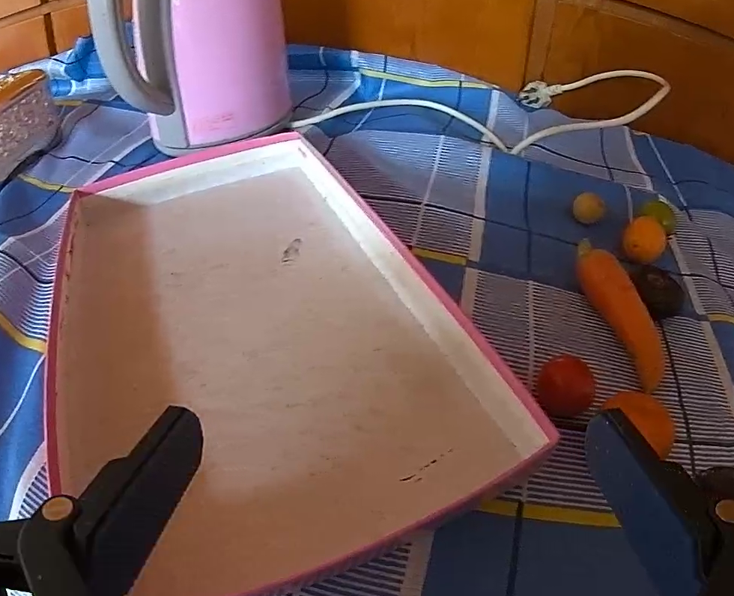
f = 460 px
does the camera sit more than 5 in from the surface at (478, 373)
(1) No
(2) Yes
(2)
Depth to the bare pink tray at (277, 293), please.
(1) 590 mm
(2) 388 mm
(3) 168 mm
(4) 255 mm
(4)
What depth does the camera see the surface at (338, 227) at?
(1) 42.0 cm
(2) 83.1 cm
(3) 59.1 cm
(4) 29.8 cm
(4)
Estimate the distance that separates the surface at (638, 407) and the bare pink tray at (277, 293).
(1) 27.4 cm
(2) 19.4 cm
(2)
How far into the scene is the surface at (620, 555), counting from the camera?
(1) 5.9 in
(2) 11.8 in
(1)
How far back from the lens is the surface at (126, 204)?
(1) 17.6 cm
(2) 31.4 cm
(2)
